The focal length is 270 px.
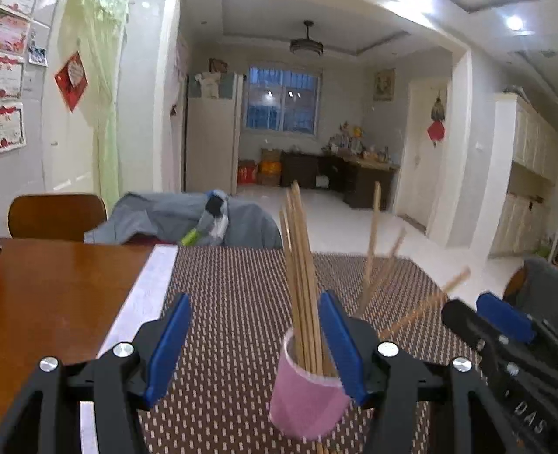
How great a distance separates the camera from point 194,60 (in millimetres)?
3300

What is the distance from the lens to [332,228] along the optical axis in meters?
2.803

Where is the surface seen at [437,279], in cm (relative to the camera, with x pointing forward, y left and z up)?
(191.2, -131.5, -42.7)

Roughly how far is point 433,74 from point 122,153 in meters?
3.554

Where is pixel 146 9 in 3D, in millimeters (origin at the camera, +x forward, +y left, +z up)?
(1478, 1039, 1817)

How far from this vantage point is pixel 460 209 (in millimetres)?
2433

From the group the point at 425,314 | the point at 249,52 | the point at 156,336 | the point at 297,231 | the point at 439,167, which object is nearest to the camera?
the point at 156,336

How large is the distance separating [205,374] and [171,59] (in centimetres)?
236.5

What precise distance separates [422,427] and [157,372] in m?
0.315

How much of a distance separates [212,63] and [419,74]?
2878mm

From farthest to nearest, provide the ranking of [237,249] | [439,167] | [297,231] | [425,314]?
[439,167] → [237,249] → [425,314] → [297,231]

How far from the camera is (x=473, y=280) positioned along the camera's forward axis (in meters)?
1.921

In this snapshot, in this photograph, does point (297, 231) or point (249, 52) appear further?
point (249, 52)

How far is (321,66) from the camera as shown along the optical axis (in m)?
4.027

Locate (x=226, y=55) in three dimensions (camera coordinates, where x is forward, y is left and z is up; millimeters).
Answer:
(3717, 803, 2817)

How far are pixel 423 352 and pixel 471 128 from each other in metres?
2.842

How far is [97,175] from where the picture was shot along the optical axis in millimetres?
1760

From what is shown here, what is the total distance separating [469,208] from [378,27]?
8.018 ft

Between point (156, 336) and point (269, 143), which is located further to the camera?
point (269, 143)

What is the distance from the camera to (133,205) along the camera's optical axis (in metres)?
0.644

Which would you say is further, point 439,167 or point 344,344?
point 439,167

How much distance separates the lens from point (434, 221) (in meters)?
2.737

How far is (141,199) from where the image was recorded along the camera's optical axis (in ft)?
2.157
